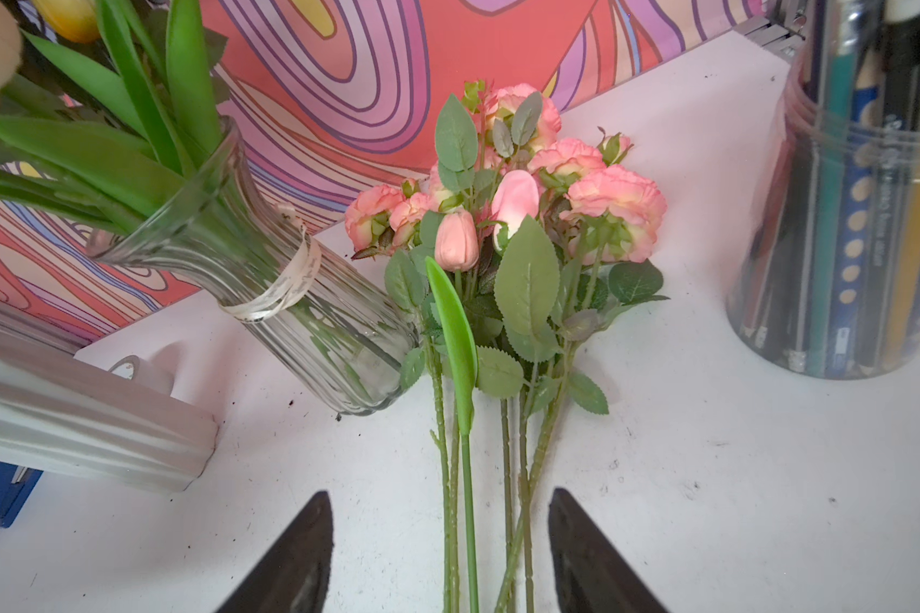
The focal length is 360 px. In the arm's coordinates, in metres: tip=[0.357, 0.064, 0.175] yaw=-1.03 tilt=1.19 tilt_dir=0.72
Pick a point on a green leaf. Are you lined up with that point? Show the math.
Green leaf: pixel (585, 391)
Going straight down, the gripper lands at: (558, 571)
Error right in the picture: about 0.039 m
Error up in the picture: about 0.090 m
Picture right, in the arm's axes = (cos(yaw), sin(yaw)) = (cos(-1.03), sin(-1.03)) = (0.515, -0.857)
Picture up, in the arm's axes = (-sin(yaw), cos(yaw)) = (0.857, 0.515)
Move = error right * picture right + error up * picture up = 0.039 * (0.515, -0.857) + 0.090 * (0.857, 0.515) = (0.097, 0.013) m
Target = tip + move = (0.357, 0.064) + (0.097, 0.013) = (0.454, 0.077) m
Distance to move = sqrt(0.097^2 + 0.013^2) = 0.098 m
Lined up (within 0.02 m)? 0.098 >= 0.02, so no
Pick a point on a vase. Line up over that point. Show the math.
Vase: pixel (238, 244)
Going straight down, the gripper lands at: (558, 571)
Error right in the picture: about -0.119 m
Error up in the picture: about 0.131 m
Picture right, in the arm's axes = (cos(yaw), sin(yaw)) = (cos(-1.03), sin(-1.03)) = (0.515, -0.857)
Picture up, in the arm's axes = (-sin(yaw), cos(yaw)) = (0.857, 0.515)
Move = error right * picture right + error up * picture up = -0.119 * (0.515, -0.857) + 0.131 * (0.857, 0.515) = (0.051, 0.169) m
Target = tip + move = (0.357, 0.064) + (0.051, 0.169) = (0.408, 0.233) m
Distance to move = sqrt(0.051^2 + 0.169^2) = 0.177 m
Lined up before the move (within 0.02 m)? 0.177 >= 0.02, so no
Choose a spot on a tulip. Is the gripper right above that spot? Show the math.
Tulip: pixel (76, 12)
Going straight down, the gripper lands at: (558, 571)
Error right in the picture: about -0.125 m
Error up in the picture: about 0.172 m
Picture right, in the arm's axes = (cos(yaw), sin(yaw)) = (cos(-1.03), sin(-1.03)) = (0.515, -0.857)
Picture up, in the arm's axes = (-sin(yaw), cos(yaw)) = (0.857, 0.515)
Move = error right * picture right + error up * picture up = -0.125 * (0.515, -0.857) + 0.172 * (0.857, 0.515) = (0.083, 0.196) m
Target = tip + move = (0.357, 0.064) + (0.083, 0.196) = (0.440, 0.260) m
Distance to move = sqrt(0.083^2 + 0.196^2) = 0.213 m
Lined up (within 0.02 m)? 0.213 >= 0.02, so no
